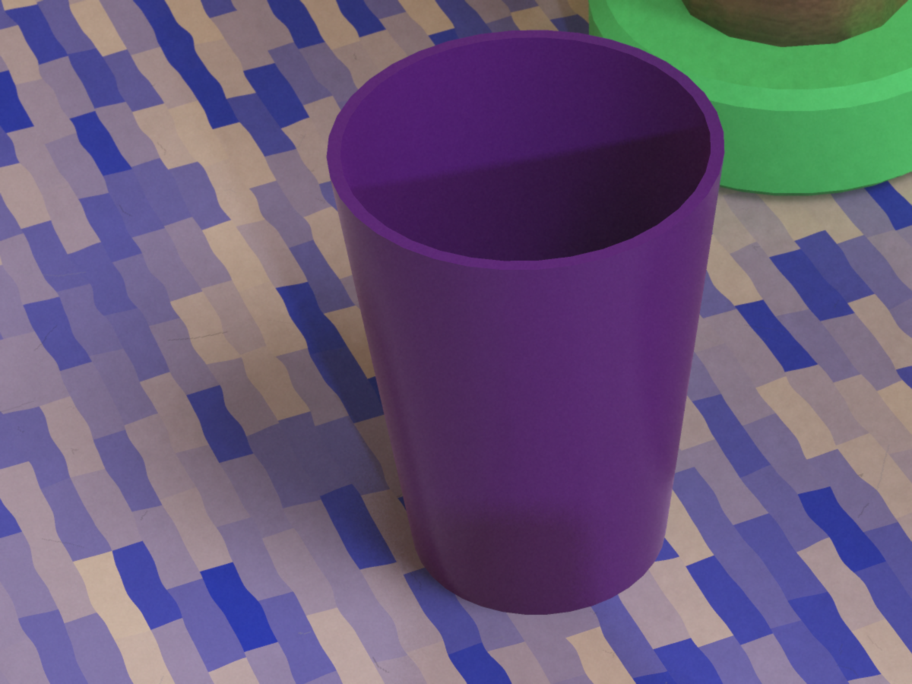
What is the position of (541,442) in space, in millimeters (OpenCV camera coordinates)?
(19, 22, 758)

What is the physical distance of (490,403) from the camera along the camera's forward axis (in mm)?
751

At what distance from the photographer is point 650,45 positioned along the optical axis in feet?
3.00

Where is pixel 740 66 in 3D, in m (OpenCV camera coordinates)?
(0.075, -0.072, 0.905)

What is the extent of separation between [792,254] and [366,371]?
0.12 metres

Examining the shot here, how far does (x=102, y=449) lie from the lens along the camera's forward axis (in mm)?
853

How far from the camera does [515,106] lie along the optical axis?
2.599 ft

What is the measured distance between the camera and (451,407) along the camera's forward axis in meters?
0.76

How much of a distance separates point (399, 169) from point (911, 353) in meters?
0.16

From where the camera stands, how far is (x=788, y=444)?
0.84 meters

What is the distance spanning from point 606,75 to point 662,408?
0.08 metres

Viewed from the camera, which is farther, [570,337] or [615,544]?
[615,544]

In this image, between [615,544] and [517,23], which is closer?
[615,544]

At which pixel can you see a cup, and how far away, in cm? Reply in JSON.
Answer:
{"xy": [530, 351], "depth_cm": 73.7}

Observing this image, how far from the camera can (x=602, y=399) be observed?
75.2cm

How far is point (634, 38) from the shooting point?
917mm

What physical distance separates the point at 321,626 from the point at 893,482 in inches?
5.66

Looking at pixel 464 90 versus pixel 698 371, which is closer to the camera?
pixel 464 90
